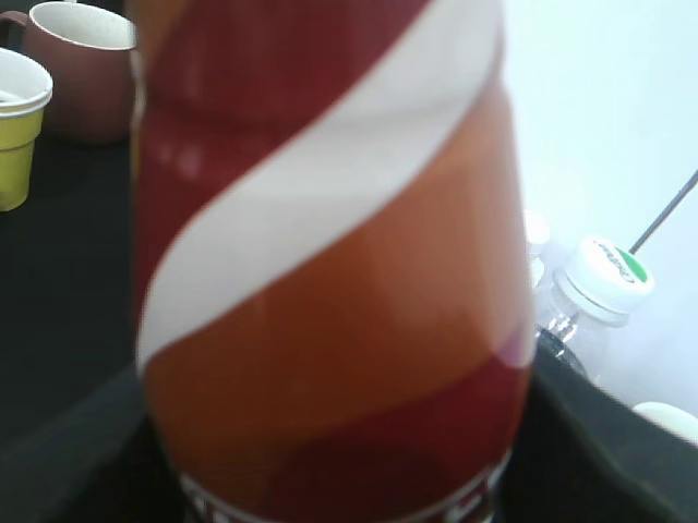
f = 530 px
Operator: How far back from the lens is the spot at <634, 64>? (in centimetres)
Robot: about 35.8 cm
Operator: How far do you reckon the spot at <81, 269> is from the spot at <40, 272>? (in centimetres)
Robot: about 2.0 cm
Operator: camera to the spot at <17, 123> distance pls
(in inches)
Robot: about 11.8 in
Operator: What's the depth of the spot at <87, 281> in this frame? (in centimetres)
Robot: about 30.6 cm
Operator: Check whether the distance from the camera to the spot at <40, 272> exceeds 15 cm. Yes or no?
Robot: yes
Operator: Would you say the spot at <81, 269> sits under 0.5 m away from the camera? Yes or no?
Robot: yes
